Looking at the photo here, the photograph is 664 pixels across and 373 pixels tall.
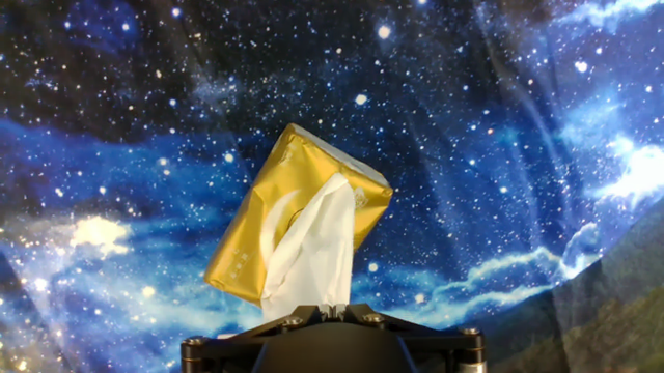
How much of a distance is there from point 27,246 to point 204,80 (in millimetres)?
197

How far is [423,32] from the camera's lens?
0.369m

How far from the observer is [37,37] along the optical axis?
13.57 inches

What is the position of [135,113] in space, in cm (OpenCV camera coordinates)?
(-15.5, -6.2, 36.3)

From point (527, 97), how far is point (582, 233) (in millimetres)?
135

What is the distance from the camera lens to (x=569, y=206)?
41.1 cm

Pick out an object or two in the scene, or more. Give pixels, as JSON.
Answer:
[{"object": "napkin", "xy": [310, 249]}]

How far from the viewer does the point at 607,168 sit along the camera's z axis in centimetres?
40.9

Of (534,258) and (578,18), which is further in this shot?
(534,258)

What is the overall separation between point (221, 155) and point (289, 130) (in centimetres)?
7.2

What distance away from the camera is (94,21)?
0.346 metres

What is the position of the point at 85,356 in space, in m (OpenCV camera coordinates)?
(-0.215, 0.141, 0.404)

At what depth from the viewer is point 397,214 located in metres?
0.402

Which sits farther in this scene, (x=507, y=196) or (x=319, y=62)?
(x=507, y=196)

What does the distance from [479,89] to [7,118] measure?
1.208ft

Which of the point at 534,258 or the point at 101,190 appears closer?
the point at 101,190

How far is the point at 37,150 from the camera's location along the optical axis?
14.30 inches

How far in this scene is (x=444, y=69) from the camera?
37.7 cm
